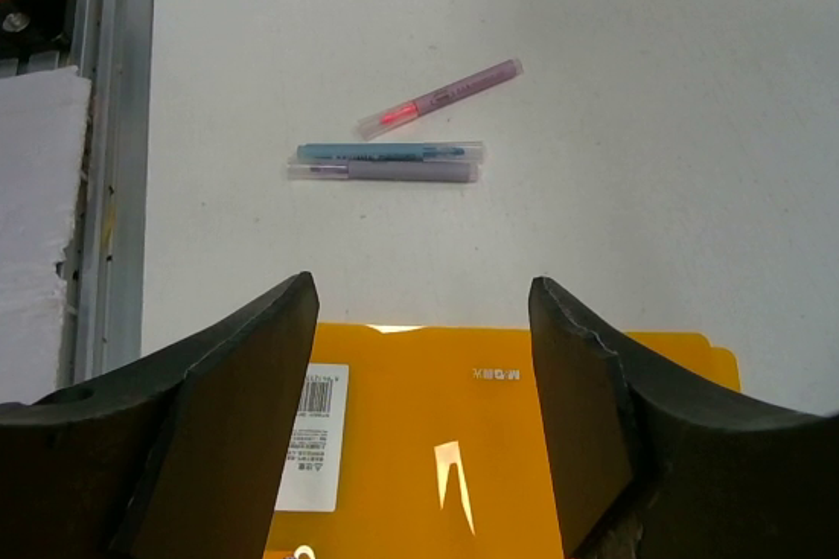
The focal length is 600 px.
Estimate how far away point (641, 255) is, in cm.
35.1
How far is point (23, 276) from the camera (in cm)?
35.0
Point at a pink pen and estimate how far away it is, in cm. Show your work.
Pixel: (404, 113)
Opposite edges: (360, 132), (519, 63)
Size in pixels = sqrt((519 - 360)**2 + (132 - 63)**2) = 173 px
True size ~ 12.0 cm
Depth = focal length * true size / size in pixels = 600 * 12.0 / 173 = 41.6 cm
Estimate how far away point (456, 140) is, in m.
0.392
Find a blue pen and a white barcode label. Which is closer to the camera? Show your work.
Blue pen: at (315, 151), depth ~ 38.2 cm
White barcode label: at (309, 483), depth ~ 28.4 cm
Comparison: 28.4 < 38.2
Closer to the camera: white barcode label
